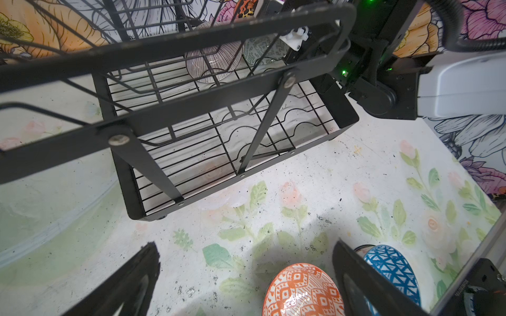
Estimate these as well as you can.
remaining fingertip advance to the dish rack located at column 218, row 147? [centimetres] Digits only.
25.0
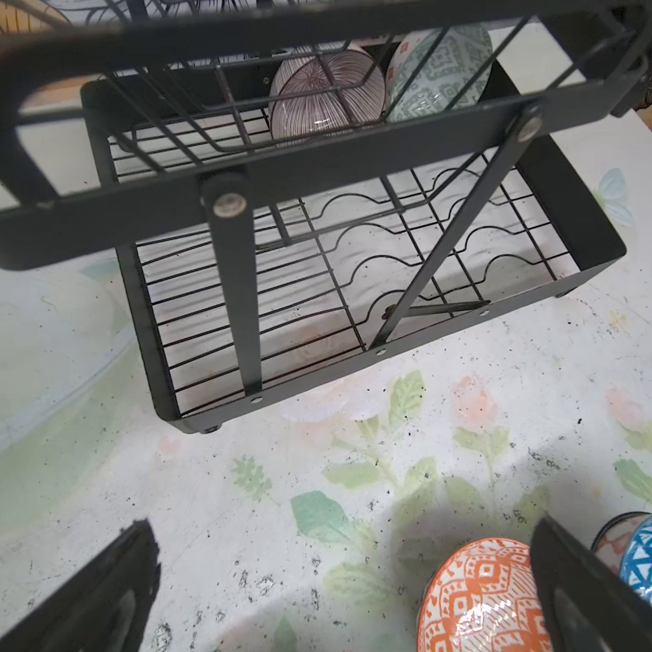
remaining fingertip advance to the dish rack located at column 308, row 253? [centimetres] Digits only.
29.9
